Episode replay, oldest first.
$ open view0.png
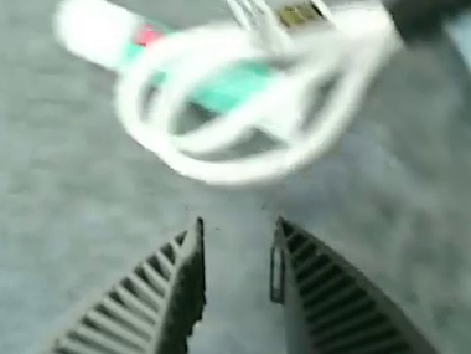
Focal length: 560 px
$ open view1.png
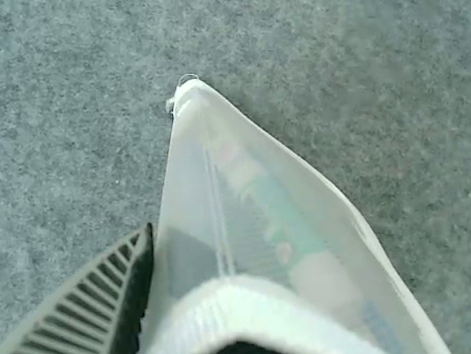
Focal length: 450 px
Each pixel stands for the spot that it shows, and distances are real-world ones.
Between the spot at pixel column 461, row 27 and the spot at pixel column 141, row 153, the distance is 8.6 in.
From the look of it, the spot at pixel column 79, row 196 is 10.1 in from the camera.
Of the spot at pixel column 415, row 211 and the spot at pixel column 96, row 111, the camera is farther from the spot at pixel column 415, row 211.
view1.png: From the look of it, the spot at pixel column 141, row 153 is 10.3 in from the camera.
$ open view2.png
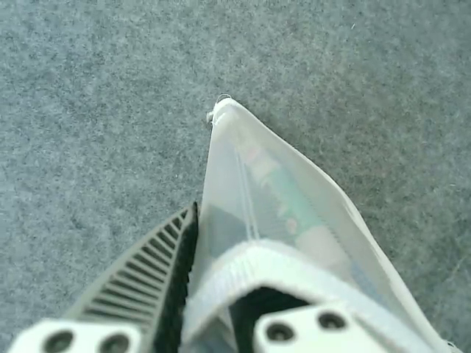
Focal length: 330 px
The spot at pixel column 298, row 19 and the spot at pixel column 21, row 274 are 11.6 in apart.
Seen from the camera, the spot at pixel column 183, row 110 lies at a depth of 10.4 in.
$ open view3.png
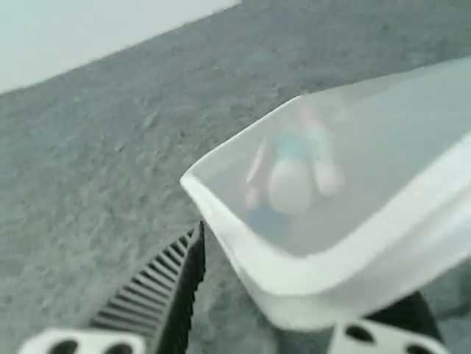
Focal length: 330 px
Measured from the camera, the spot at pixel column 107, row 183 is 10.3 in away.
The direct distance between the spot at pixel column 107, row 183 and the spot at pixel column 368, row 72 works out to 9.2 in.
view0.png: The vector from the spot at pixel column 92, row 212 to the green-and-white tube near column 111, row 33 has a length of 2.2 in.
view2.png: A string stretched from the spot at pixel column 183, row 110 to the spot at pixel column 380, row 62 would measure 6.8 in.
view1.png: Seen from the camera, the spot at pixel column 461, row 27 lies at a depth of 11.9 in.
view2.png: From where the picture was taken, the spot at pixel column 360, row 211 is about 11.4 in away.
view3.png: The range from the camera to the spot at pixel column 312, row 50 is 12.2 in.
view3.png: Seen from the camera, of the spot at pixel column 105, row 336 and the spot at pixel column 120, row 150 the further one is the spot at pixel column 120, row 150.
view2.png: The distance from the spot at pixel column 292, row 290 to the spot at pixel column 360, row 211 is 8.8 in.
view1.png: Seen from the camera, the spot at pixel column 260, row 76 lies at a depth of 10.9 in.
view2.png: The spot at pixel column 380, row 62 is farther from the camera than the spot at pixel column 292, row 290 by 7.8 in.
